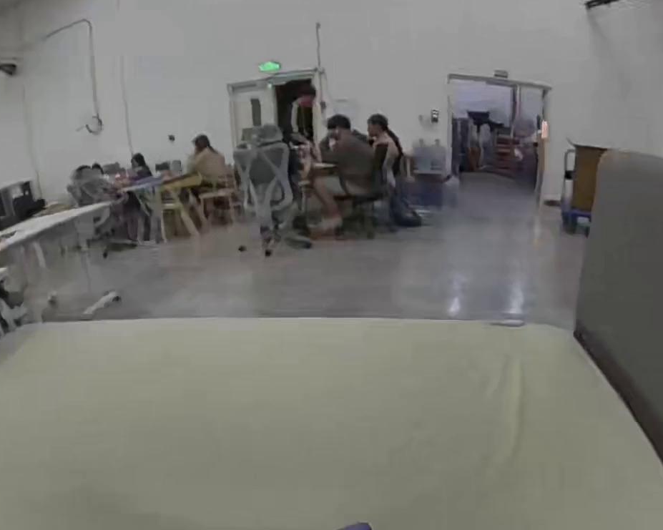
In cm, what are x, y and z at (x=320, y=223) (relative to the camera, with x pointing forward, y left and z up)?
(419.8, 11.0, 42.9)

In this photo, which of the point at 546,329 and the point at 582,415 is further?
the point at 546,329

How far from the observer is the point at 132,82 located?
6.477 meters

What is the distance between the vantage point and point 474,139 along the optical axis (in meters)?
6.484

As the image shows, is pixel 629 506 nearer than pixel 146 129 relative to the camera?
Yes

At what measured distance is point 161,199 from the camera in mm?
4627

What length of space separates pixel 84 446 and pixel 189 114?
696.8cm

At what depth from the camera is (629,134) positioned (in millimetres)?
5902

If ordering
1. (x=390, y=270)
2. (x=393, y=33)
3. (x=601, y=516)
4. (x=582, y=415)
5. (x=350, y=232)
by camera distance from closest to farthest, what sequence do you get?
1. (x=601, y=516)
2. (x=582, y=415)
3. (x=390, y=270)
4. (x=350, y=232)
5. (x=393, y=33)

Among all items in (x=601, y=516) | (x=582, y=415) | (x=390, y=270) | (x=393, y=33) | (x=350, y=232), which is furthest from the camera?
(x=393, y=33)

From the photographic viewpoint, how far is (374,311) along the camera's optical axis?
249.8 centimetres

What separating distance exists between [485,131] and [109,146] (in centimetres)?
657.8

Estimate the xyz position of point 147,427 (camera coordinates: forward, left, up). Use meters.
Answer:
(0.724, 0.380, -0.310)

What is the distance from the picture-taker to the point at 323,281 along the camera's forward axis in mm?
3042

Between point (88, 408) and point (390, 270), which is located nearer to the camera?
point (88, 408)

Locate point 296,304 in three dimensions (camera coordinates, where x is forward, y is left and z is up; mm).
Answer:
(2627, 227, -251)

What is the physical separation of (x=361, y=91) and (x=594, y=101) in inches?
155.55

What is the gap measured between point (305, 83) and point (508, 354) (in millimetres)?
6405

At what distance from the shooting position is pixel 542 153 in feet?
20.824

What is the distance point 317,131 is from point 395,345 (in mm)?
6146

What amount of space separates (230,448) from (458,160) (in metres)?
6.734

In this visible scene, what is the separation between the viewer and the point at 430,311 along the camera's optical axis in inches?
97.50

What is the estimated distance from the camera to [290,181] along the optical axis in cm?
361.1
